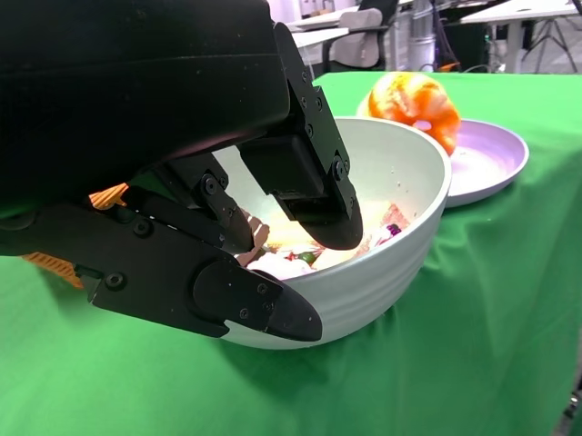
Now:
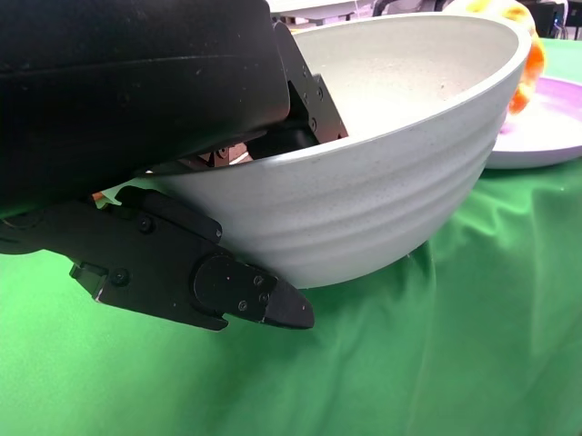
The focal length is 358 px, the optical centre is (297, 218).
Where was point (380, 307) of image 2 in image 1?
[358, 343]
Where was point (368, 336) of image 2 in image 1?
[352, 368]
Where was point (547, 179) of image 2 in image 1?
[477, 212]
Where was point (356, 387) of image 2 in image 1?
[348, 410]
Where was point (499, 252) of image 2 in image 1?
[446, 281]
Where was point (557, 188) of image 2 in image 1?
[485, 219]
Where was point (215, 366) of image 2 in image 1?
[238, 412]
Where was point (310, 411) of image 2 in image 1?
[316, 435]
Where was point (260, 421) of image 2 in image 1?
out of view
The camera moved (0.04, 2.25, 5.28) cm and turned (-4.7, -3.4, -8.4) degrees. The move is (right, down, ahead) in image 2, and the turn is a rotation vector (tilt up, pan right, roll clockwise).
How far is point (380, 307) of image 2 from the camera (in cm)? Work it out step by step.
In image 1: (358, 343)
Lens distortion: small
Corrected for the turn = (358, 343) rotated by (4.7, 3.4, 8.4) degrees = (362, 321)
Shift in x = 362 - 380 = -18 px
Pixels from centre = 362 - 297 = 65 px
Depth = (focal length · move right - pixels from centre · move ahead) / shift = (358 · 0.04 - 65 · 5.28) / (-18) = (14.32 - 343.2) / (-18) = -328.88 / (-18) = 18.3 cm
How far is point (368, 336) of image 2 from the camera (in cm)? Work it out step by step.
In image 1: (352, 368)
Lens distortion: small
Corrected for the turn = (352, 368) rotated by (4.7, 3.4, 8.4) degrees = (352, 344)
Shift in x = 352 - 368 = -16 px
Pixels from centre = 352 - 297 = 55 px
Depth = (focal length · move right - pixels from centre · move ahead) / shift = (358 · 0.04 - 55 · 5.28) / (-16) = (14.32 - 290.4) / (-16) = -276.08 / (-16) = 17.3 cm
